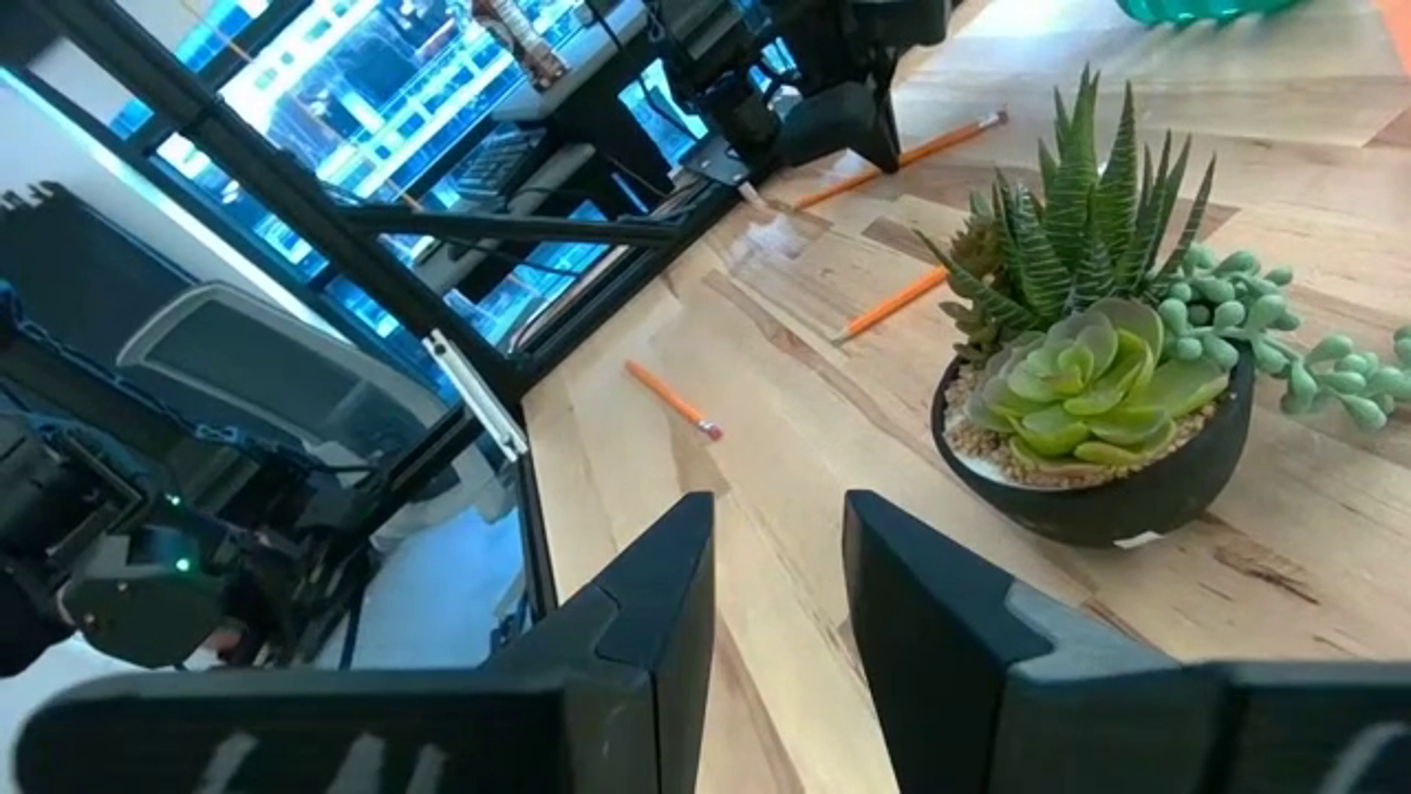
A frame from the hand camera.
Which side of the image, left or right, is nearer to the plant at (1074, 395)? right
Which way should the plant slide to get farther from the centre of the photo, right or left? right
